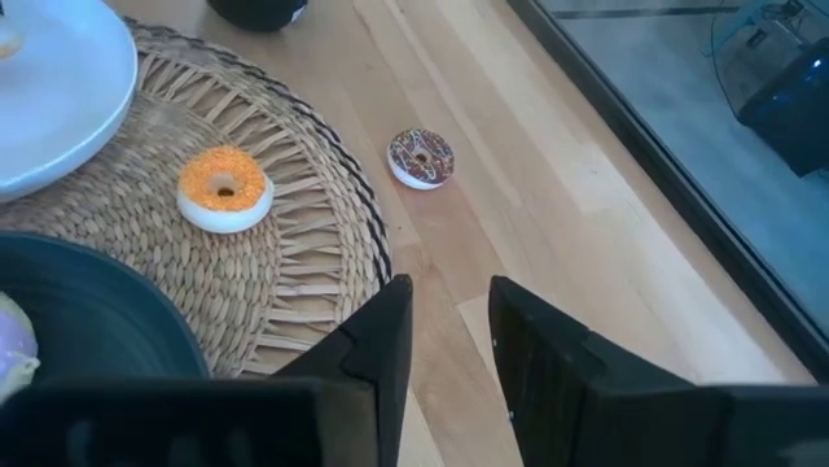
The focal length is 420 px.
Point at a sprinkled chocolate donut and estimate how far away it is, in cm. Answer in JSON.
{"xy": [421, 156], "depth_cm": 30.1}
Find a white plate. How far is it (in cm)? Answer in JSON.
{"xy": [68, 78], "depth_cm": 25.4}
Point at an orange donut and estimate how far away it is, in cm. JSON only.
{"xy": [223, 175], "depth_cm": 23.0}
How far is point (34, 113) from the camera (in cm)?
23.8
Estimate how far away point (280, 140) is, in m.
0.28
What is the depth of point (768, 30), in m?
2.73
